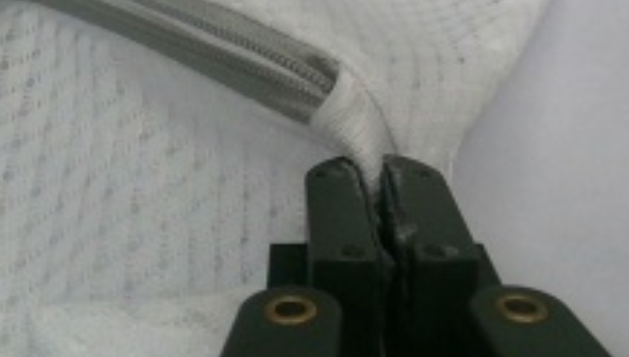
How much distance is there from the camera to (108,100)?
155 mm

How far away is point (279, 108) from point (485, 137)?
0.189 feet

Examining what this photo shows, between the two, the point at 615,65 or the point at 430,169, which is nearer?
the point at 430,169

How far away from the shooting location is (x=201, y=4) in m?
0.140

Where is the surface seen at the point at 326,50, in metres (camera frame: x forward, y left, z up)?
(0.133, -0.002, 0.027)

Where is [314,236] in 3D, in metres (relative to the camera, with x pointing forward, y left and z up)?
(0.081, 0.000, -0.008)

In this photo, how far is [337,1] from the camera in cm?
18.0

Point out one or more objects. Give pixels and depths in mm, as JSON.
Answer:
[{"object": "zipper", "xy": [184, 27], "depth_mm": 142}]

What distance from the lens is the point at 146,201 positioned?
0.138 meters

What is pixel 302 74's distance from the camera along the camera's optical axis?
12.8cm

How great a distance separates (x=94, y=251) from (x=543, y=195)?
0.340 ft

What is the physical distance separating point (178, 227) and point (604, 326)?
9.3cm

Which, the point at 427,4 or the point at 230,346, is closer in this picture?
the point at 230,346

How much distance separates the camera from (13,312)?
4.73 inches

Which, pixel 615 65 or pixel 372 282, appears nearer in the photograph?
pixel 372 282

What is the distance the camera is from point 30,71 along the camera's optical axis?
160 millimetres

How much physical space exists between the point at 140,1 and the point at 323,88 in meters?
0.052

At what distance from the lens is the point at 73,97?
0.156m
